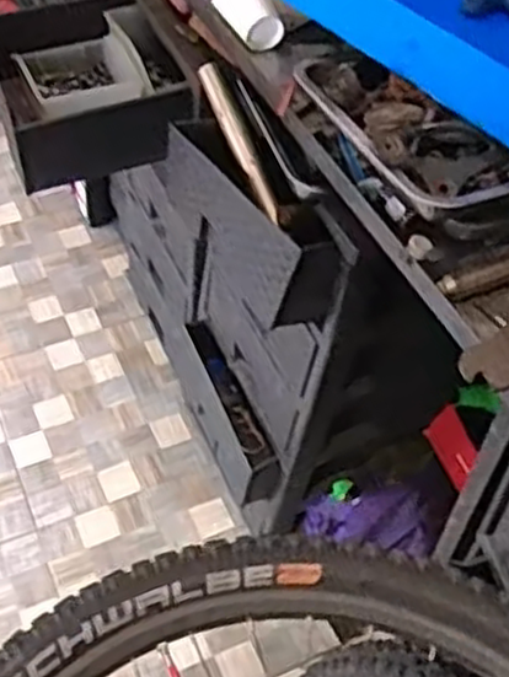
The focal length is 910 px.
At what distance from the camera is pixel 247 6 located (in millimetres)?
1160

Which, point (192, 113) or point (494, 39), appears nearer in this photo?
point (494, 39)

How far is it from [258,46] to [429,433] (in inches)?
26.25

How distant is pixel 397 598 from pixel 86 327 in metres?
1.199

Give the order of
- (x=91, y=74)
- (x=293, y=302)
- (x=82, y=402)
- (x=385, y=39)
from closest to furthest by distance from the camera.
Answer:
(x=385, y=39) < (x=293, y=302) < (x=91, y=74) < (x=82, y=402)

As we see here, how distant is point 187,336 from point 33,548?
454mm

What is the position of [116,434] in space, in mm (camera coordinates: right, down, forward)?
(-264, 181, 1729)

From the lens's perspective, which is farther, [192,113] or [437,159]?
[192,113]

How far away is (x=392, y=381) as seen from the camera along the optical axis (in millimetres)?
1273

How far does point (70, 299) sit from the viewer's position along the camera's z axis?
1.950 meters

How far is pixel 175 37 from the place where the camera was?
1294 mm

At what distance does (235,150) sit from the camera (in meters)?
1.202

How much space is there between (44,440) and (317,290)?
81.7cm

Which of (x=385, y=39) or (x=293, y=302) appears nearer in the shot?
(x=385, y=39)

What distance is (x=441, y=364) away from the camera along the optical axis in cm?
128.1

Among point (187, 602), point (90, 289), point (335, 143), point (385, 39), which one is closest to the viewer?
point (187, 602)

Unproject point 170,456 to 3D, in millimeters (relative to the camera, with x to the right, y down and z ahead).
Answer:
(-160, 221, 1716)

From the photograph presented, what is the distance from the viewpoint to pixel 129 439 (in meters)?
1.729

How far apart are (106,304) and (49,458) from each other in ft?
1.293

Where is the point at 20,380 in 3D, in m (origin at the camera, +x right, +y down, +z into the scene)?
(-0.467, 0.082, 1.792)

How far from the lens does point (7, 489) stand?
5.367 ft

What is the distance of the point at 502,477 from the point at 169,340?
2.990 feet

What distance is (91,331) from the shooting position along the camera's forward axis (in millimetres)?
1873
